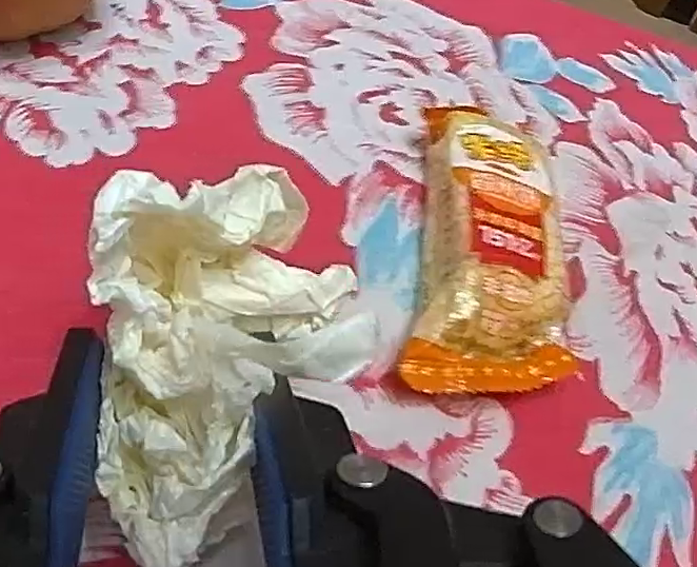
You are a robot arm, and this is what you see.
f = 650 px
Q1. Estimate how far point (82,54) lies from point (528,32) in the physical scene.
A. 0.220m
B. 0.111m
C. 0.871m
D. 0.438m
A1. A

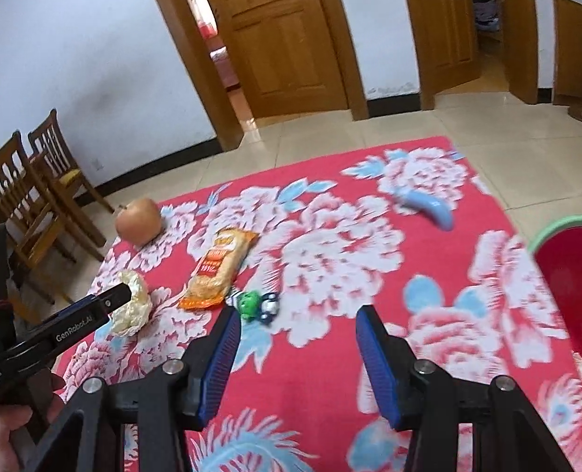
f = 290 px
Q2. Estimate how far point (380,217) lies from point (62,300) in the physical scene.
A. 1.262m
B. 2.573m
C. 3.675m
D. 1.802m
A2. D

